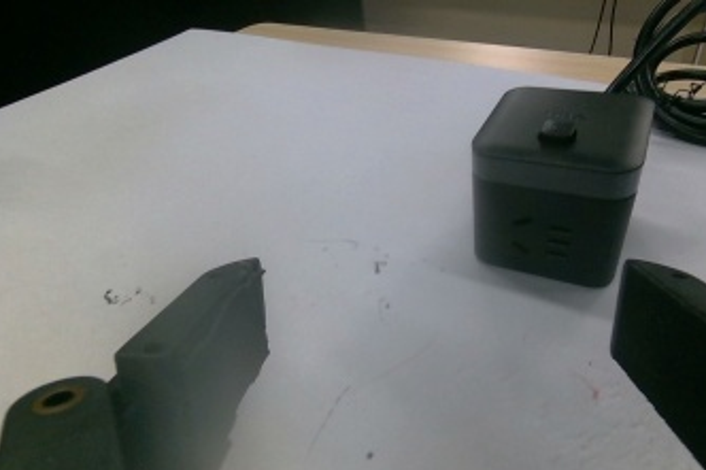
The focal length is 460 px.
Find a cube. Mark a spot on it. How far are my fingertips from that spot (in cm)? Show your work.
Where the fingertips would meet: at (433, 281), depth ~ 11.2 cm
Cube: at (562, 181), depth ~ 16.0 cm
Forward = object depth - fingertip depth = 16.0 - 11.2 = 4.8 cm
Right of the fingertips ~ 4.9 cm
Down from the fingertips ~ -3.2 cm
Straight-line distance = sqrt(forward**2 + right**2 + down**2) = sqrt(4.8**2 + 4.9**2 + (-3.2)**2) = 7.6 cm
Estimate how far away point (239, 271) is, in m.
0.092
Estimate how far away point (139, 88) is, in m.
0.433
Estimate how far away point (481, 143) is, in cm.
17.0
